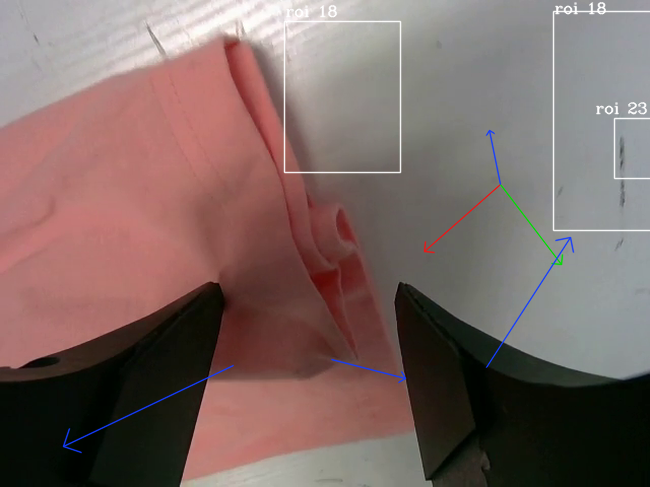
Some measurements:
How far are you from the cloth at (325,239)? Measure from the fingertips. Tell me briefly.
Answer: Around 2.2 cm to the cloth at (325,239).
